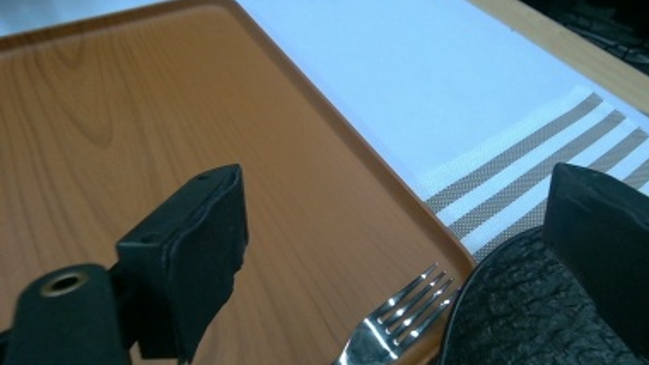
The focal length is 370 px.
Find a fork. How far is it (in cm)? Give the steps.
Pixel: (378, 343)
Edges: (379, 308), (413, 341)
Size in pixels = sqrt((413 - 379)**2 + (341 - 308)**2) = 47 px
Real size ~ 2.3 cm
Distance = focal length * real size / size in pixels = 370 * 2.3 / 47 = 18.1 cm
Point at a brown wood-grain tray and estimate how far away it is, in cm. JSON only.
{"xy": [154, 92], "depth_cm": 29.1}
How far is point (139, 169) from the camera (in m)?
0.244
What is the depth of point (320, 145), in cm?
26.8
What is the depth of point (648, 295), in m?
0.064
